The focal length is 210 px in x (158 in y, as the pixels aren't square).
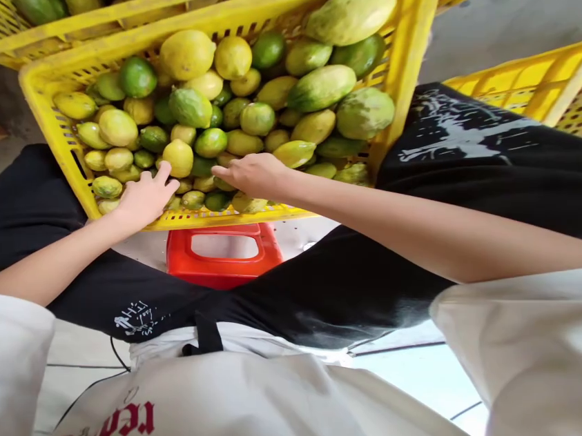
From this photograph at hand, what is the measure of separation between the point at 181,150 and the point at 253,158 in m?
0.11

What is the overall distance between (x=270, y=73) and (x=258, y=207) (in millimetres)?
266

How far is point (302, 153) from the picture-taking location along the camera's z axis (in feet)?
1.16

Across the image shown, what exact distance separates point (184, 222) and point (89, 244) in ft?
0.63

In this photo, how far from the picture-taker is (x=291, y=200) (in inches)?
10.24

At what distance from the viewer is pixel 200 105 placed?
0.912ft

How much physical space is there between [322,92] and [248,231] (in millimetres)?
388

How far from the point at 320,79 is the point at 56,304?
51.4 cm

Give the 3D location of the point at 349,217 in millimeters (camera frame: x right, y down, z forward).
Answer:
(46, 1, 246)

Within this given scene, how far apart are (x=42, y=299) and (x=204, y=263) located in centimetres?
30.9

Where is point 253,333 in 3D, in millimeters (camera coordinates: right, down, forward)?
(-42, 202, 290)

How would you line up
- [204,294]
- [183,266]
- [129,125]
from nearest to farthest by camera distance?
[129,125] < [204,294] < [183,266]

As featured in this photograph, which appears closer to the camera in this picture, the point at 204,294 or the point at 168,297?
the point at 168,297

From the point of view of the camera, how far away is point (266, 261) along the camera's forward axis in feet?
1.63

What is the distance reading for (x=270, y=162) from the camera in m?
0.28

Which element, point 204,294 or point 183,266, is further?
point 183,266

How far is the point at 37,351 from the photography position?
0.327 feet

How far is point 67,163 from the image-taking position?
24.3 cm

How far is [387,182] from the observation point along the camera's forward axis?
0.36m

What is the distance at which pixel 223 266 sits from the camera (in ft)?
1.47

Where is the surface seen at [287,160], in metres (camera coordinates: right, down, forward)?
(-0.006, -0.110, 0.356)

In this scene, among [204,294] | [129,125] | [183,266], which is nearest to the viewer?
[129,125]
